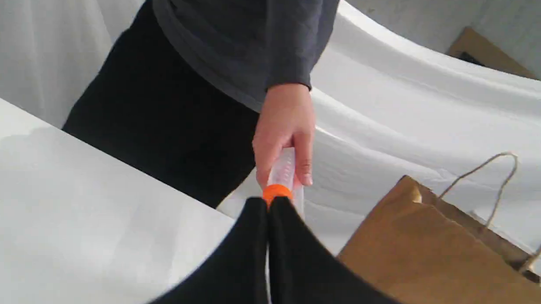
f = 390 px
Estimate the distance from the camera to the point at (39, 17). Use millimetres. It's about 1059 millimeters away.
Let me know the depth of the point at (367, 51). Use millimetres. About 1168 millimeters.
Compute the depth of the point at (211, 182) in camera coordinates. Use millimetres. Estimated at 797 millimeters.
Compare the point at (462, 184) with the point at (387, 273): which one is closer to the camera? The point at (387, 273), it seems.
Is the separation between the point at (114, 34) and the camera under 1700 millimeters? Yes.
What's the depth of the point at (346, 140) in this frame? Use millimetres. Maybe 1272 millimeters.
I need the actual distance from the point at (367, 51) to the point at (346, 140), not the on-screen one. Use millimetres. 288 millimeters or so.
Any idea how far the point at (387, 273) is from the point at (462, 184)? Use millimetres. About 1100 millimeters.
